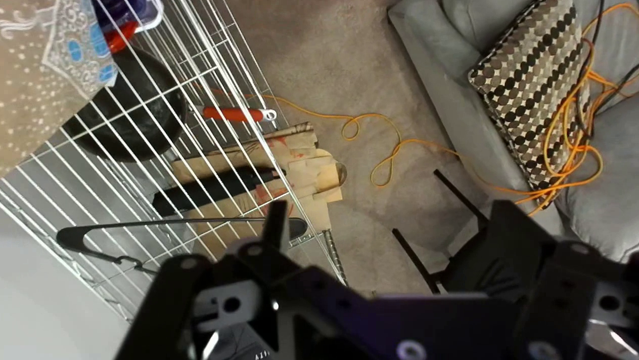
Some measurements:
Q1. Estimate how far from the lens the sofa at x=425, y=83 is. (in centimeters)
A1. approximately 149.2 centimeters

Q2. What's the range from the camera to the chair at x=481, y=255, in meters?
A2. approximately 1.458 meters

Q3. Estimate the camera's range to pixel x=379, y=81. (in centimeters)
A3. approximately 161.6 centimeters

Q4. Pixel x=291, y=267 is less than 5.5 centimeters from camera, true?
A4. no

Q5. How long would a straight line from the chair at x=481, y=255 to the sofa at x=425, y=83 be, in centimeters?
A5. approximately 71.6 centimeters

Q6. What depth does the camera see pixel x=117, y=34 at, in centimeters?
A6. approximately 63.5 centimeters

